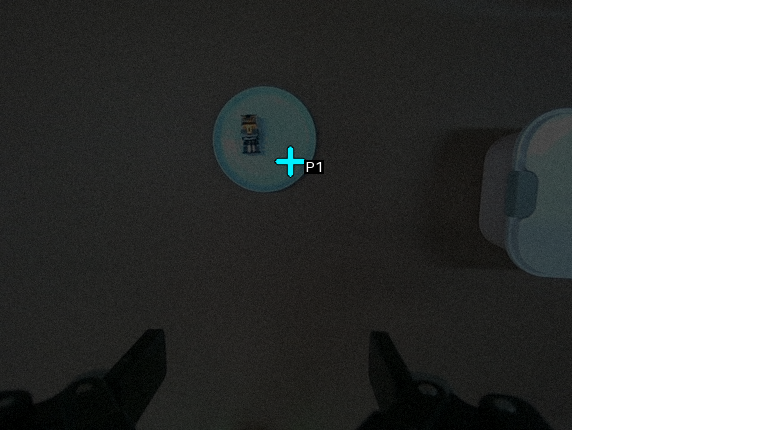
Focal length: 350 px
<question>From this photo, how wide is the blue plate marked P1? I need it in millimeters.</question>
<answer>Looks like 186 millimetres.</answer>
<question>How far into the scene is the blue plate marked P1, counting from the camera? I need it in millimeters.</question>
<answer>631 millimetres, roughly.</answer>
